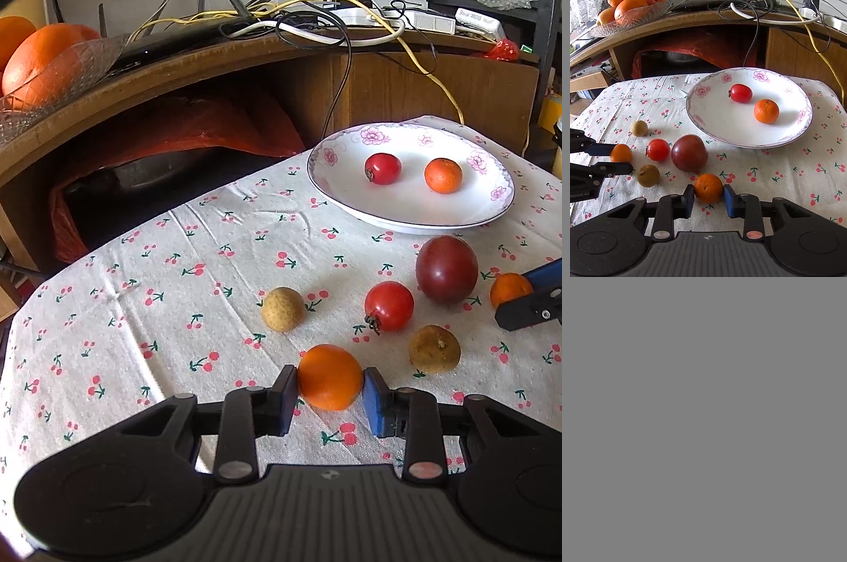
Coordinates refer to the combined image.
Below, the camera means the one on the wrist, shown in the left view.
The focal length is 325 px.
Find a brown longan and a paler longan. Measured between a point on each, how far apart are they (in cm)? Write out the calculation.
Brown longan: at (434, 349), depth ≈ 15.4 cm
Paler longan: at (283, 310), depth ≈ 17.6 cm
Offset in the image plane ≈ 7.9 cm
Depth offset = 17.6 − 15.4 = 2.2 cm
Distance = √(offset in the image plane² + depth offset²) = √(7.9² + 2.2²) = 8.2 cm
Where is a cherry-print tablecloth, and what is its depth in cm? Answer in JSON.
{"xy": [153, 301], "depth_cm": 20.0}
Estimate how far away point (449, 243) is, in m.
0.180
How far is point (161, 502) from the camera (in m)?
0.044
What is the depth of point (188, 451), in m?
0.071
